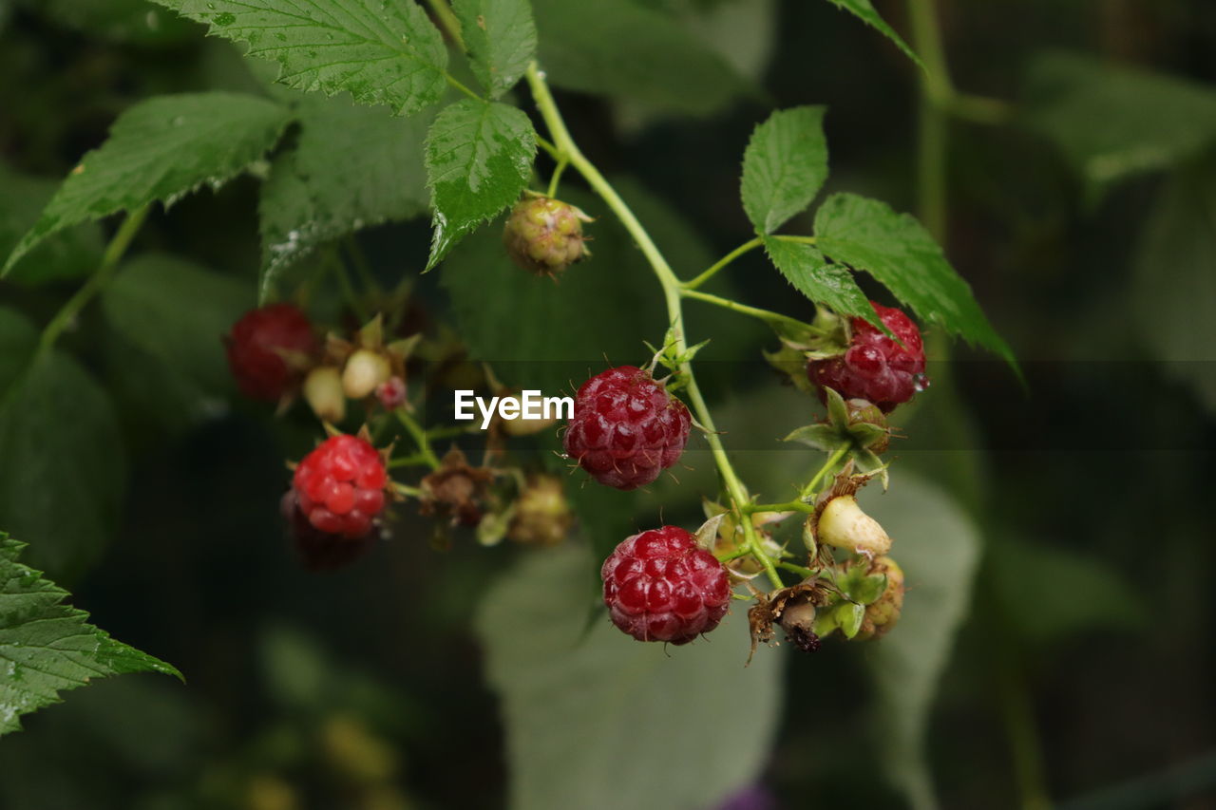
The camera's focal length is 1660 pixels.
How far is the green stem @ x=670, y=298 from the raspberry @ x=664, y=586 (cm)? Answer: 4.0 centimetres.
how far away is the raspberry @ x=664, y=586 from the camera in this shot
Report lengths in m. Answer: 0.194 metres.
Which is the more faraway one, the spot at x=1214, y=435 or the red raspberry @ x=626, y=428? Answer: The spot at x=1214, y=435.
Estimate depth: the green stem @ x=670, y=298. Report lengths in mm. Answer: 215 millimetres.
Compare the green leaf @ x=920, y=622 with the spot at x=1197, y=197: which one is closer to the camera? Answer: The green leaf @ x=920, y=622.
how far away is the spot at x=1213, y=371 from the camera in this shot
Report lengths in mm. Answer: 369 millimetres.
